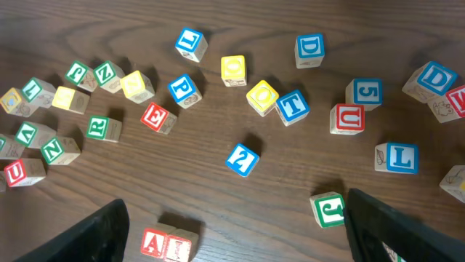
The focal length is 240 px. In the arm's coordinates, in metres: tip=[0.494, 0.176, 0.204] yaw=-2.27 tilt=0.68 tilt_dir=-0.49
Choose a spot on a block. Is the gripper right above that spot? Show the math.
Block: at (429, 84)
Where the gripper would land: (259, 196)
Error right in the picture ~ 0.188 m
Error up in the picture ~ 0.120 m
Picture right, in the arm's axes = (cos(yaw), sin(yaw)) = (cos(-2.27), sin(-2.27)) = (-0.644, -0.765)
Picture up, in the arm's axes = (-sin(yaw), cos(yaw)) = (0.765, -0.644)
Move = error right * picture right + error up * picture up = 0.188 * (-0.644, -0.765) + 0.120 * (0.765, -0.644) = (-0.029, -0.221) m
Goal = tip + move = (0.494, 0.176) + (-0.029, -0.221) = (0.465, -0.045) m
Length of the move = sqrt((-0.029)**2 + (-0.221)**2) = 0.223 m
Lined up (within 0.02 m)? 0.223 >= 0.02, so no
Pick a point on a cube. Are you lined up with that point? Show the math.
Cube: at (327, 202)
Where the gripper would land: (259, 196)
Error right in the picture ~ 0.075 m
Error up in the picture ~ -0.005 m
Picture right, in the arm's axes = (cos(yaw), sin(yaw)) = (cos(-2.27), sin(-2.27)) = (-0.644, -0.765)
Picture up, in the arm's axes = (-sin(yaw), cos(yaw)) = (0.765, -0.644)
Move = error right * picture right + error up * picture up = 0.075 * (-0.644, -0.765) + (-0.005) * (0.765, -0.644) = (-0.052, -0.054) m
Goal = tip + move = (0.494, 0.176) + (-0.052, -0.054) = (0.442, 0.122) m
Length of the move = sqrt((-0.052)**2 + (-0.054)**2) = 0.075 m
Lined up (within 0.02 m)? 0.075 >= 0.02, so no
